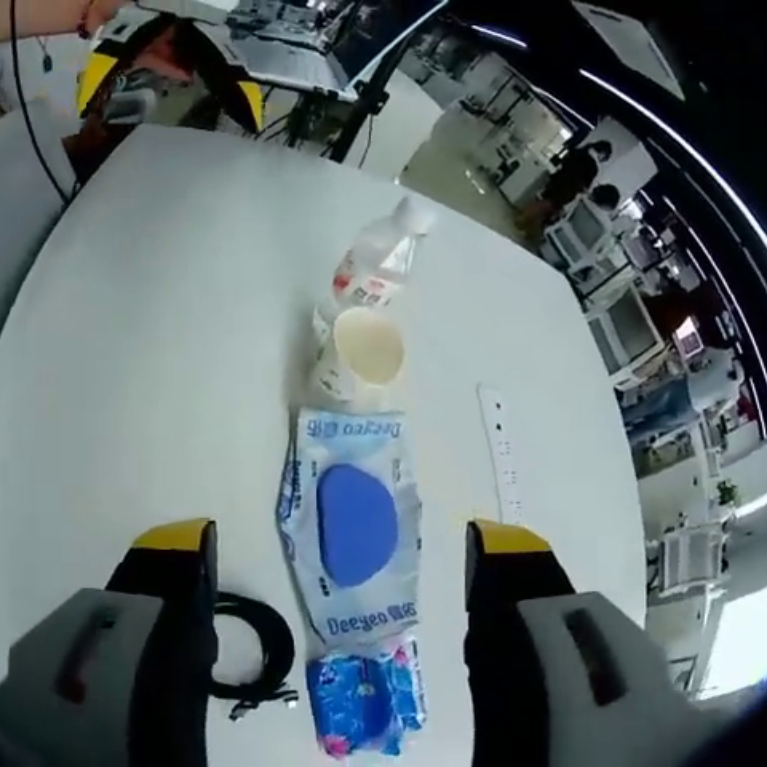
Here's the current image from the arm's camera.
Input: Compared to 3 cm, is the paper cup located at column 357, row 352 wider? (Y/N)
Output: Y
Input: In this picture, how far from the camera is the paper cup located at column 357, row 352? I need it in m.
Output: Depth: 0.268 m.
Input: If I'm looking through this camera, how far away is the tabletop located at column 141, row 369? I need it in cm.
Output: Close to 26.5 cm.
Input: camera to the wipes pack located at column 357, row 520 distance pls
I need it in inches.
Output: Close to 10.8 in.
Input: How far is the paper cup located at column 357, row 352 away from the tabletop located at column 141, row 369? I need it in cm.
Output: 19.1 cm
